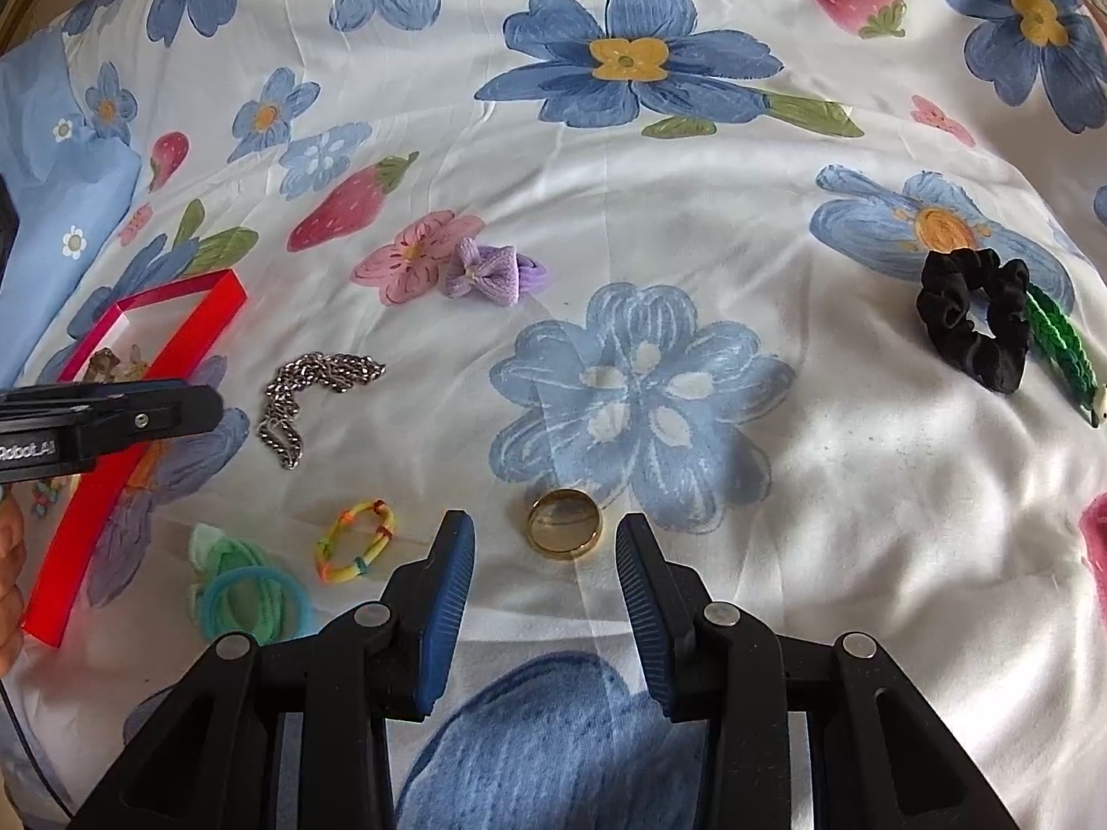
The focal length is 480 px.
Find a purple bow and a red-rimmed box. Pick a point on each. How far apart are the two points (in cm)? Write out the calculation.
Purple bow: at (497, 272), depth ≈ 19.9 cm
Red-rimmed box: at (220, 293), depth ≈ 27.5 cm
Offset in the image plane ≈ 20.6 cm
Depth offset = 27.5 - 19.9 = 7.6 cm
Total distance = √(offset in the image plane² + depth offset²) = √(20.6² + 7.6²) = 22.0 cm
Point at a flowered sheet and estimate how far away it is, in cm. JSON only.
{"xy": [726, 96], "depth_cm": 31.0}
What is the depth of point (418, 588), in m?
0.086
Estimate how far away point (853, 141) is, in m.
0.256
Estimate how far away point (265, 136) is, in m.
0.440
